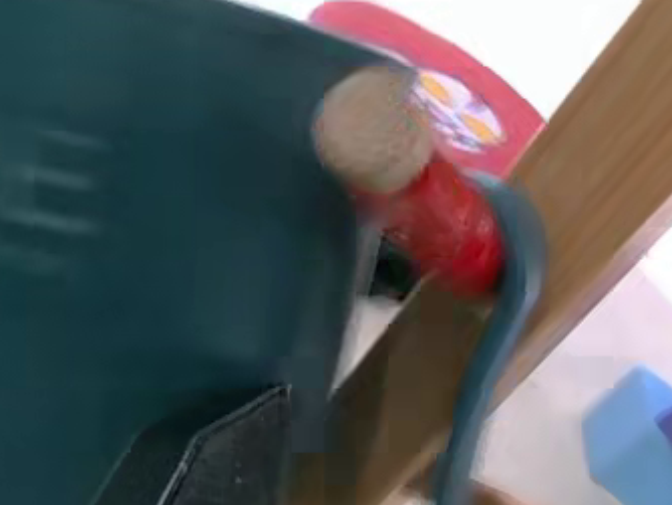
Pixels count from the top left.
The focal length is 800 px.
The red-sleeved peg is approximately 0.4 in in width.
